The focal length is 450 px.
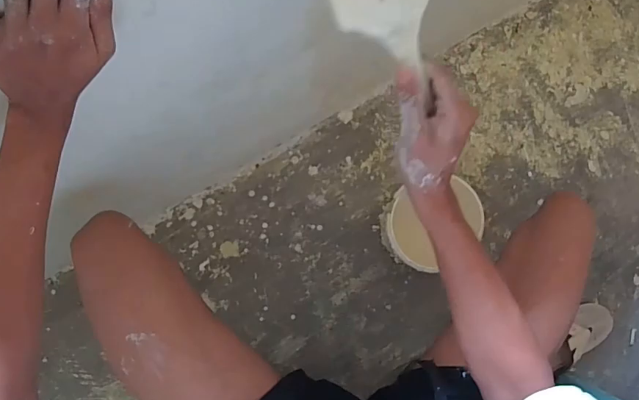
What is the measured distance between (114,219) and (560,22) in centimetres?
92.8

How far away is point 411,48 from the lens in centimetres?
33.5

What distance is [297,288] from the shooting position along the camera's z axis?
2.586 feet

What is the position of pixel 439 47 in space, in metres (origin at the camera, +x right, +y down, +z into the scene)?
(0.236, -0.287, 0.816)

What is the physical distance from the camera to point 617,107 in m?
0.81

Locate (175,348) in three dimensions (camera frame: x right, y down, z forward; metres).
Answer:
(-0.144, 0.157, 0.432)

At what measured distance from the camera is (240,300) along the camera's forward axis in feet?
2.57

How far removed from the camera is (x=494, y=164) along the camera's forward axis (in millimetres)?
807

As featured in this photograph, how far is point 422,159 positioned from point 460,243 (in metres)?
0.09

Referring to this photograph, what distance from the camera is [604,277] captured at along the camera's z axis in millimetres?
777

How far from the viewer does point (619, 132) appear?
80.6cm

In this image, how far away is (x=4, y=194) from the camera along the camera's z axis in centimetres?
25.7

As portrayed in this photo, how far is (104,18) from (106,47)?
2.1 centimetres

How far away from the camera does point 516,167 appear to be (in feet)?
2.64

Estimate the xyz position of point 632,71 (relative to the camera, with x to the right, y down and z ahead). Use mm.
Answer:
(719, -256, 815)
